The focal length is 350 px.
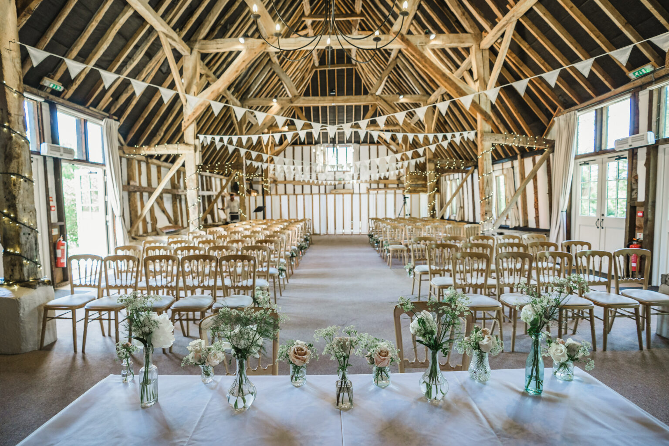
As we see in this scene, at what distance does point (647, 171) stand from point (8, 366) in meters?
9.75

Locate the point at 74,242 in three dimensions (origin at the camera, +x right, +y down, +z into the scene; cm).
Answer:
(-618, 46, 825)

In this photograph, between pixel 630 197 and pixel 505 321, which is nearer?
pixel 505 321

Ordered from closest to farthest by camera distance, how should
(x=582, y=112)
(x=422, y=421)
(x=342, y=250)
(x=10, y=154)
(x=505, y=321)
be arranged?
(x=422, y=421) < (x=10, y=154) < (x=505, y=321) < (x=582, y=112) < (x=342, y=250)

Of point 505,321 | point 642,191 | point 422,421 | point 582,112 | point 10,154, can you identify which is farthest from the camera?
point 582,112

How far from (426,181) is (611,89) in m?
9.65

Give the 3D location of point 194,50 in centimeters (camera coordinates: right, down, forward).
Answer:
(-334, -411, 830)

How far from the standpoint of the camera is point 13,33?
3828 millimetres

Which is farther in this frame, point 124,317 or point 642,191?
point 642,191

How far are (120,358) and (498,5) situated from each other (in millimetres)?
8847

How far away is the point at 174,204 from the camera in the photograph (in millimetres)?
12719

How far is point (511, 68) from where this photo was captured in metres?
8.55

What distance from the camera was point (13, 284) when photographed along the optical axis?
394 cm

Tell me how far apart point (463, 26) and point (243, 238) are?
7.58 m

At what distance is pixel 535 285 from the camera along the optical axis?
4.18 metres

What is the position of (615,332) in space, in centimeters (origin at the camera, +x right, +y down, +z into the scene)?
(342, 134, 423)

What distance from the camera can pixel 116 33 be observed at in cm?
673

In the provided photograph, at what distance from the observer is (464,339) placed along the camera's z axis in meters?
1.78

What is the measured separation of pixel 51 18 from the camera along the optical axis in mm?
5793

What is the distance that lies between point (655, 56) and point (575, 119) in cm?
217

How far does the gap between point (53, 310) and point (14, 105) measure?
7.83 feet

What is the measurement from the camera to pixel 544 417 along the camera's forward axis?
1.53 metres

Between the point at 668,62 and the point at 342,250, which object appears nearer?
the point at 668,62
